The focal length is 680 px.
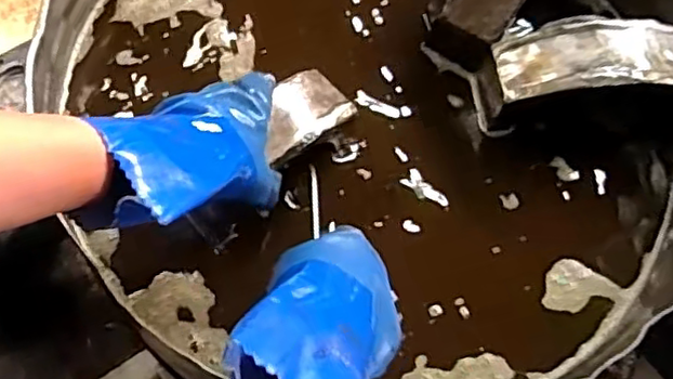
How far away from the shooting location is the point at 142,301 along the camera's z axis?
0.56 m

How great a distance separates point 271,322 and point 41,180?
0.15 m

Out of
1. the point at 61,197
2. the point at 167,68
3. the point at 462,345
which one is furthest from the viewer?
the point at 167,68

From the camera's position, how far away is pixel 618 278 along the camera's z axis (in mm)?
621

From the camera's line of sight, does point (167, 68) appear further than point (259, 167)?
Yes

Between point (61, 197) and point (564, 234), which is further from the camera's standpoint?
point (564, 234)

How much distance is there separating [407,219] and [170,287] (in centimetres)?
21.5

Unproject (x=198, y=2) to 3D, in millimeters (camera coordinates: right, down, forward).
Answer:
(-138, -186, 662)

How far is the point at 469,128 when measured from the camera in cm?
66.0

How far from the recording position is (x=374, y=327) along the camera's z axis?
43.7 cm

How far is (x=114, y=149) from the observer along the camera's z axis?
15.39 inches

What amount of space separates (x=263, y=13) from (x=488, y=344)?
365 mm

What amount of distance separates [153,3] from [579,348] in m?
0.49

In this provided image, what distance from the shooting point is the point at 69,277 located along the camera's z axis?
0.81 m

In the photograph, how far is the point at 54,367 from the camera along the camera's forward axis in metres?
0.79

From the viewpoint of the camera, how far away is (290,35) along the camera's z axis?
2.185 ft

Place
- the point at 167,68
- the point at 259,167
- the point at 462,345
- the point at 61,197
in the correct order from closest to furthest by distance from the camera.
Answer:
the point at 61,197, the point at 259,167, the point at 462,345, the point at 167,68

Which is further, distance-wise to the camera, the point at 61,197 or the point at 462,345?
the point at 462,345

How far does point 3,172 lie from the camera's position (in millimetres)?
339

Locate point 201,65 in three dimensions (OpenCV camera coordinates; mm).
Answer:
(-132, -120, 649)

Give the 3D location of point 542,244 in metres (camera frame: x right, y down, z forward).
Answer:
(0.170, 0.046, 0.623)

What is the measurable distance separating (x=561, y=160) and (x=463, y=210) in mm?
98

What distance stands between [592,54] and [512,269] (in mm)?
189
